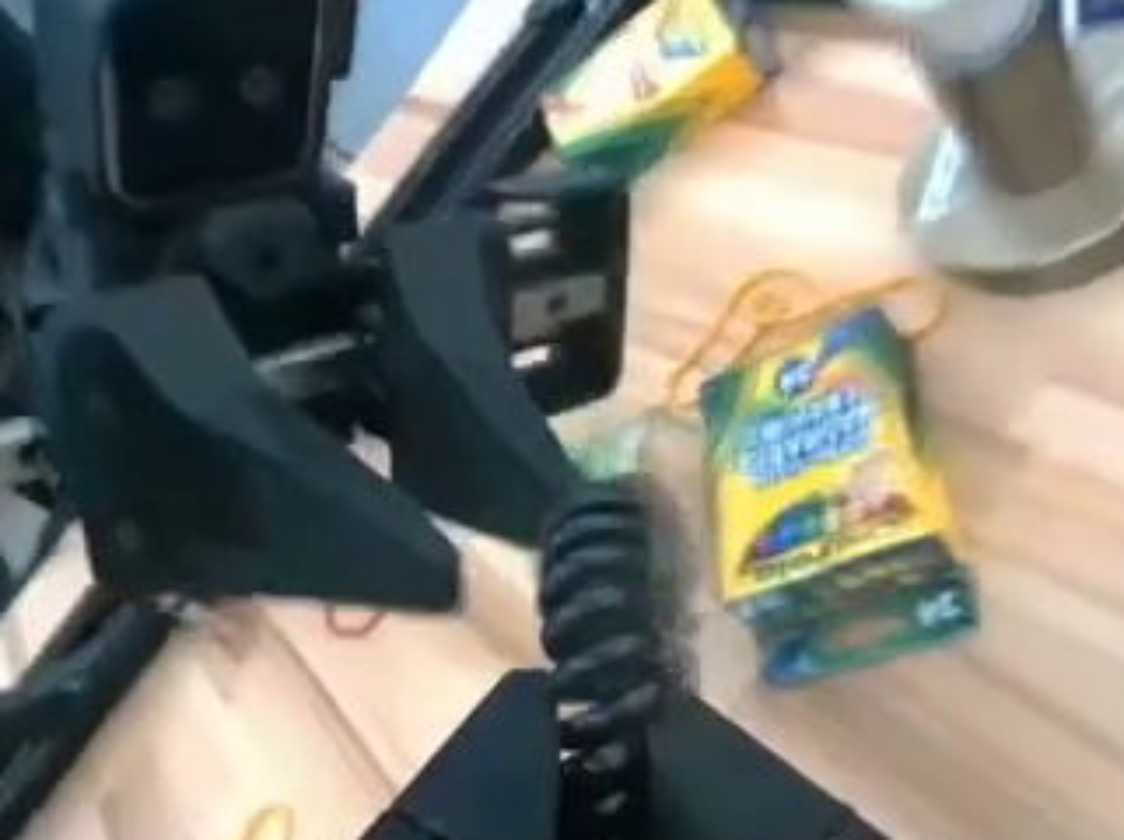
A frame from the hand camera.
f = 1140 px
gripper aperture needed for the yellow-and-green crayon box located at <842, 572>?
Approximately 74 millimetres.
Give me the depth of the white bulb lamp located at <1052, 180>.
Somewhere near 370 millimetres.
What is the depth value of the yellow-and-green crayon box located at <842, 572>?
352 millimetres from the camera.
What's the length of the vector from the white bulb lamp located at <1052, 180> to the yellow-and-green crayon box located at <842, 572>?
Somewhere around 150 millimetres.
